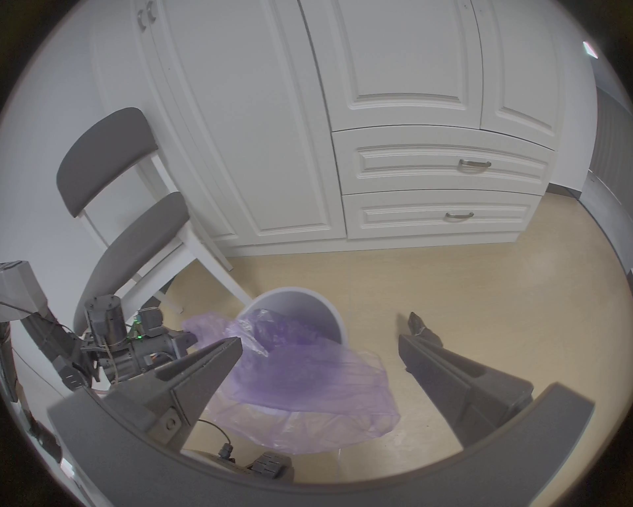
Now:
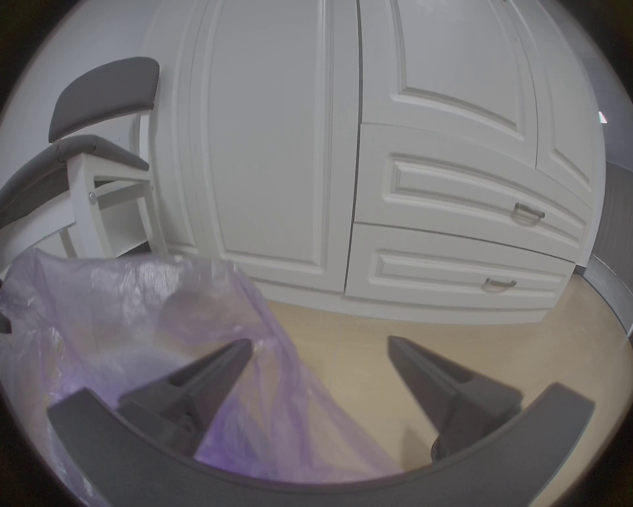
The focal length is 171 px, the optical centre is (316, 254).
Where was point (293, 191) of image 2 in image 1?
[298, 184]
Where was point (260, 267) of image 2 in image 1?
[288, 235]
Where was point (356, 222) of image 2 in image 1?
[343, 194]
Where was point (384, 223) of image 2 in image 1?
[361, 191]
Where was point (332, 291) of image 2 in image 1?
[339, 238]
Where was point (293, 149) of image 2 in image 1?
[290, 158]
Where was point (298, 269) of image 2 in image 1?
[314, 229]
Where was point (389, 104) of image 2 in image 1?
[348, 113]
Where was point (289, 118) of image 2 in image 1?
[281, 138]
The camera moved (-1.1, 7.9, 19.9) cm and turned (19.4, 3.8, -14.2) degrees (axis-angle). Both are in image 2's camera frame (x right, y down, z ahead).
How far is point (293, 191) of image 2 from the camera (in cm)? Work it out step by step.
Same point in image 1: (298, 184)
Lens distortion: small
Without the rotation = (298, 184) rotated by (-19.4, -3.8, 14.2) degrees = (298, 241)
Parallax in y = 241 − 191 = 50 px
Pixels from centre = 241 − 254 = -13 px
Depth = (focal length × move down − pixels from centre × move ahead) ÷ parallax = (171 × 7.9 − (-13) × 19.9) ÷ 50 = (1350.9 − (-258.7)) ÷ 50 = 1609.6 ÷ 50 = 32.2 cm
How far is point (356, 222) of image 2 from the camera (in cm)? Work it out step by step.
Same point in image 1: (343, 194)
Lens distortion: small
Without the rotation = (343, 194) rotated by (-19.4, -3.8, 14.2) degrees = (337, 260)
Parallax in y = 260 − 222 = 38 px
Pixels from centre = 260 − 254 = 6 px
Depth = (focal length × move down − pixels from centre × move ahead) ÷ parallax = (171 × 7.9 − 6 × 19.9) ÷ 38 = (1350.9 − 119.4) ÷ 38 = 1231.5 ÷ 38 = 32.4 cm
